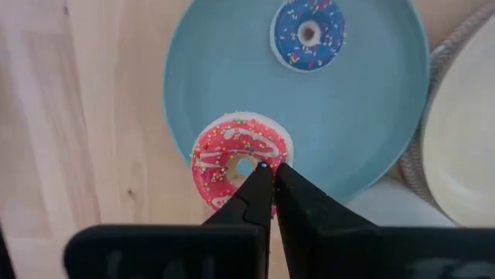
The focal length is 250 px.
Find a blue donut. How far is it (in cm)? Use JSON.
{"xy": [308, 32], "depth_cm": 15.7}
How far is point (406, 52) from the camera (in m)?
0.171
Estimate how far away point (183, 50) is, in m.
0.164
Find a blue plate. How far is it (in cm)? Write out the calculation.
Pixel: (371, 123)
Edge pixels: (165, 100), (425, 100)
Span in pixels = 425 - 165 = 260 px
Physical span ≈ 18.1 cm
Distance from the camera = focal length × physical span / span in pixels = 250 × 18.1 / 260 = 17.4 cm
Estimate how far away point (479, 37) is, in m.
0.158
